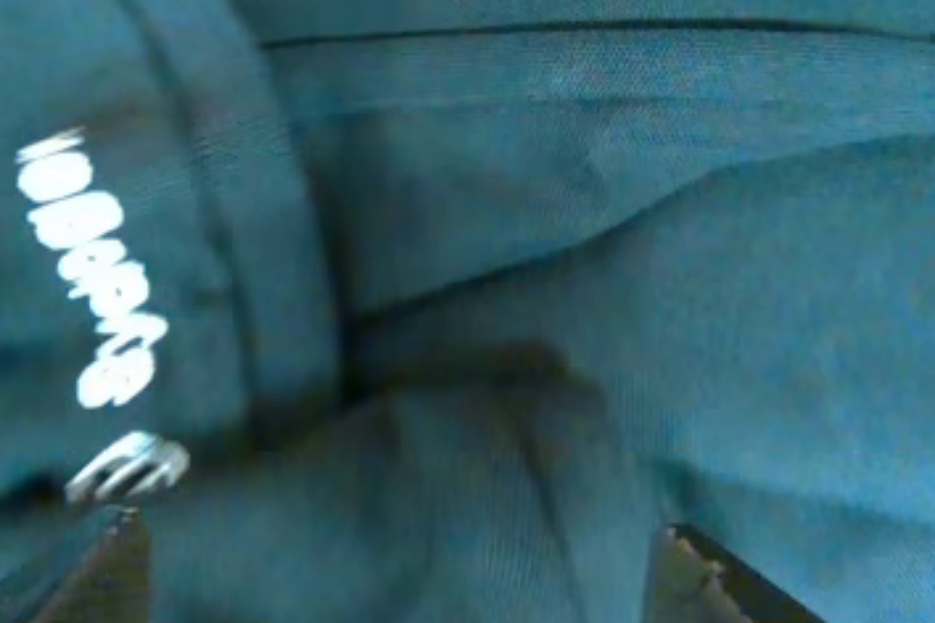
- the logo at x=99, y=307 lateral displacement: 5 cm left
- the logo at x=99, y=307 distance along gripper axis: 6 cm
